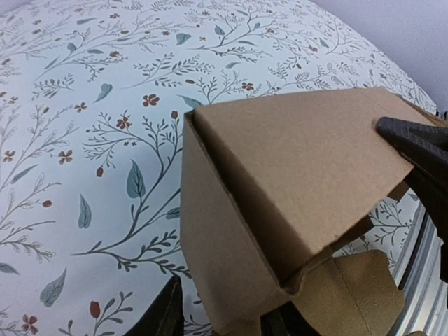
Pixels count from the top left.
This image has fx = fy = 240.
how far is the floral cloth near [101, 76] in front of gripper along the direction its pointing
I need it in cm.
Still 17.5 cm.
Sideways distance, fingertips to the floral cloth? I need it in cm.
About 12.8 cm left.
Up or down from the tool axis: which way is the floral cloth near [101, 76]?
It's up in the gripper's frame.
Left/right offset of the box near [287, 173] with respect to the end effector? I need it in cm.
1.8 cm right, roughly.
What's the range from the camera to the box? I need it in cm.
Looks like 6.6 cm.
